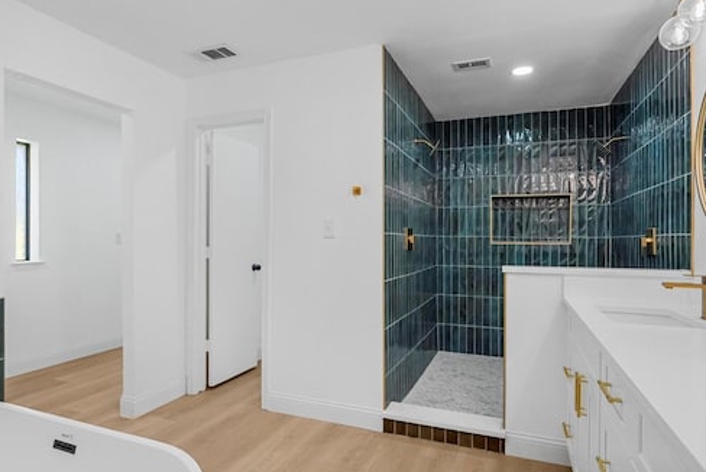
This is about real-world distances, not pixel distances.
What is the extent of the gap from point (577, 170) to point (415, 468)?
311cm

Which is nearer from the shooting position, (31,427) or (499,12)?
(31,427)

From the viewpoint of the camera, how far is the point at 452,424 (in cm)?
245

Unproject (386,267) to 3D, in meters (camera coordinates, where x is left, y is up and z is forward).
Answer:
(-0.22, -0.20, 2.68)

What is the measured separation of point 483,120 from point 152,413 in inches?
152

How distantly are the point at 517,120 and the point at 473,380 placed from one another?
8.24 ft

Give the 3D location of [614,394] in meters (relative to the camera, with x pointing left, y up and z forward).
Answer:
(-0.71, -0.43, 1.13)

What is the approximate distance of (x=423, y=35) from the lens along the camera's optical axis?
2.52 meters

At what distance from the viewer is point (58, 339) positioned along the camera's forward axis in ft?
12.8

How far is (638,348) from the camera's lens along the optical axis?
1157mm

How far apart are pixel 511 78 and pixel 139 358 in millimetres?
3355

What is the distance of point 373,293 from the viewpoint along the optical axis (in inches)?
104

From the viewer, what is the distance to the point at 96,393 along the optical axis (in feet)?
10.4

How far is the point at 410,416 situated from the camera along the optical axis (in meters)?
2.55

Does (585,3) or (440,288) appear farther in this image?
(440,288)

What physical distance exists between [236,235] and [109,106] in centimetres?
131

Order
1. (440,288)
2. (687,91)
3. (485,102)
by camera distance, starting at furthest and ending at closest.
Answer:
1. (440,288)
2. (485,102)
3. (687,91)

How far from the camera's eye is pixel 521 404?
7.42 ft

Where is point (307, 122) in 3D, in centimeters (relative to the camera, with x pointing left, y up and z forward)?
(31, 77, 282)

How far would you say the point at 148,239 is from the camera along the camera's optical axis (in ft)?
9.57

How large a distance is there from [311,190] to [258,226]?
1245 millimetres

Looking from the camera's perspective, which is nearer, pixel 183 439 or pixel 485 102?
pixel 183 439

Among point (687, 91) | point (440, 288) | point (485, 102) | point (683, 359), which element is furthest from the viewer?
point (440, 288)
